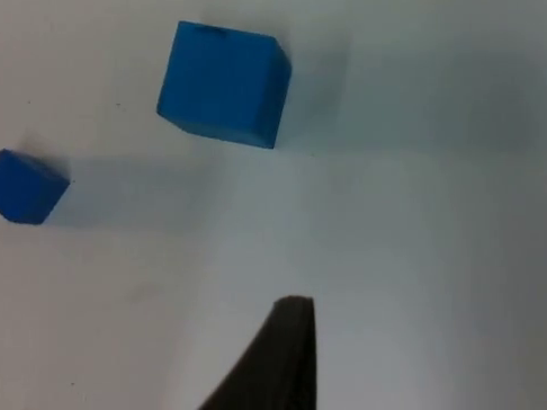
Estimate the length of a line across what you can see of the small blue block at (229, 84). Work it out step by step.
Physical size ≈ 6.2 cm
Opposite edges: (167, 70), (284, 97)
Size in pixels = √((284 − 167)² + (97 − 70)²) = 120 px
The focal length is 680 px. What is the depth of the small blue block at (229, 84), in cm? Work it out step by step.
Distance = focal length × physical size / size in pixels = 680 × 6.2 / 120 = 35.1 cm
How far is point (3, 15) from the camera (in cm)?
40.8
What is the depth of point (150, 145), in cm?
38.2
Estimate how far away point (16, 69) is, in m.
0.400
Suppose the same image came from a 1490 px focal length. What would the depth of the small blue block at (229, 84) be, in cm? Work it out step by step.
Distance = focal length × physical size / size in pixels = 1490 × 6.2 / 120 = 77.0 cm
